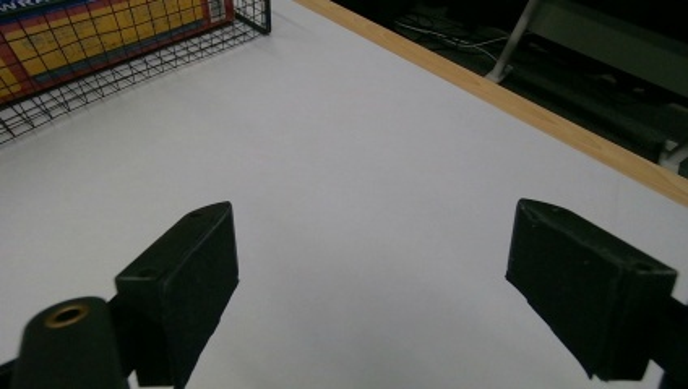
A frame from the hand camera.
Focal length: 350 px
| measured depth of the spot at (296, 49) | 365 millimetres |
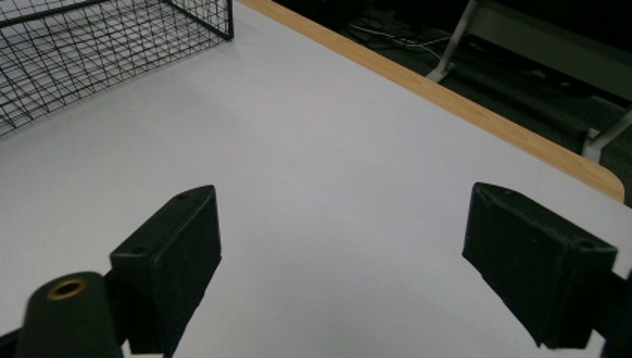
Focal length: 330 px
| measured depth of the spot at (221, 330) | 191 millimetres |
